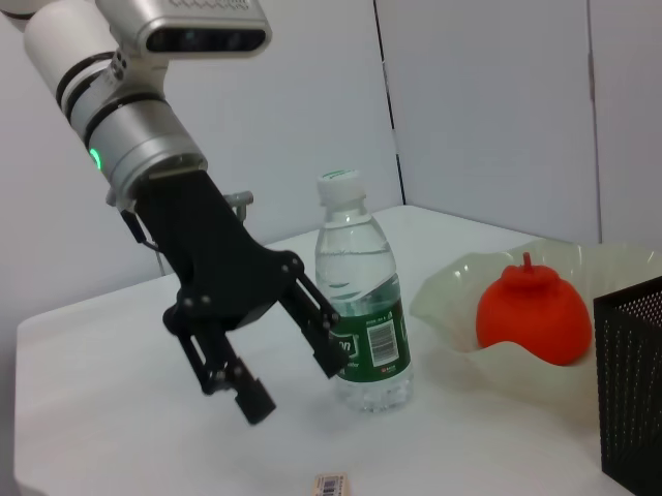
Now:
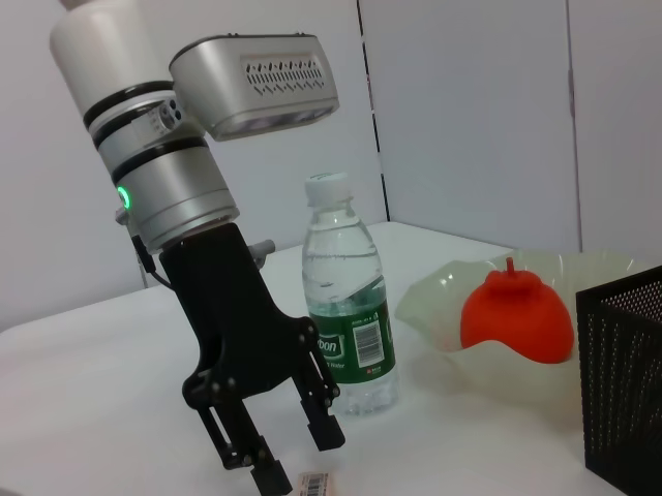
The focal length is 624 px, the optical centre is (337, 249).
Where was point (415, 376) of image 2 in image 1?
[430, 372]
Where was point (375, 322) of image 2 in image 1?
[390, 322]
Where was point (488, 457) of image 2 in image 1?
[503, 459]
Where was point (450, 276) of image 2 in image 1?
[466, 267]
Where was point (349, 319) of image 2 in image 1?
[363, 319]
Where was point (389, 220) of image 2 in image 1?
[405, 203]
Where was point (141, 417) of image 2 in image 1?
[158, 412]
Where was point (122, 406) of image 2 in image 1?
[140, 400]
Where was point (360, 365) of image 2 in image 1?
[374, 364]
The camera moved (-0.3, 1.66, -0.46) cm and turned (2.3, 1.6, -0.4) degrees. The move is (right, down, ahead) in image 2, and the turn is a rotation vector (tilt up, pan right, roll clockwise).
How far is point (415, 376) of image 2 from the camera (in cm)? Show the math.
Match in image 1: (430, 372)
Lens distortion: small
With the camera's turn undone = (430, 372) rotated by (-2.3, -1.6, 0.4) degrees = (412, 398)
Shift in y = 398 − 376 = 22 px
Pixels from centre = 398 − 249 = 149 px
Depth = (focal length × move down − pixels from centre × move ahead) / shift = (624 × 1.66 − 149 × (-0.46)) / 22 = (1035.84 − (-68.54)) / 22 = 1104.38 / 22 = 50.2 cm
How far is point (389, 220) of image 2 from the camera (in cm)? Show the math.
Match in image 1: (405, 203)
Lens distortion: small
With the camera's turn undone = (405, 203) rotated by (-2.3, -1.6, 0.4) degrees = (388, 229)
Shift in y = 229 − 220 = 9 px, too small to triangulate
Depth ≈ 105.0 cm
